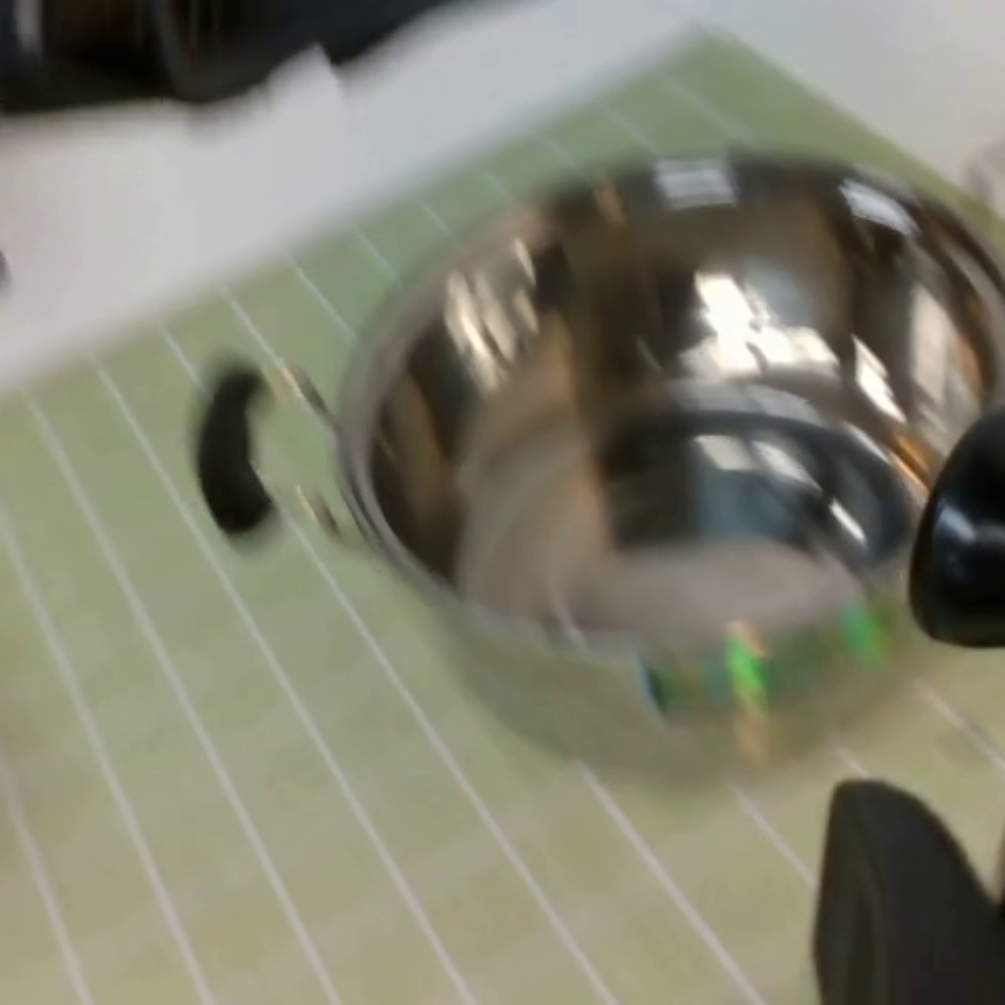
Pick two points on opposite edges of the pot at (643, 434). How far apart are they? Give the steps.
Physical span ≈ 22.0 cm
Edge pixels: (517, 209), (895, 668)
Span in the image = √((895 - 517)² + (668 - 209)²) = 595 px
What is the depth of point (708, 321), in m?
0.527
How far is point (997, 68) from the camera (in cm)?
54.9
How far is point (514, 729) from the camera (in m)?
0.504
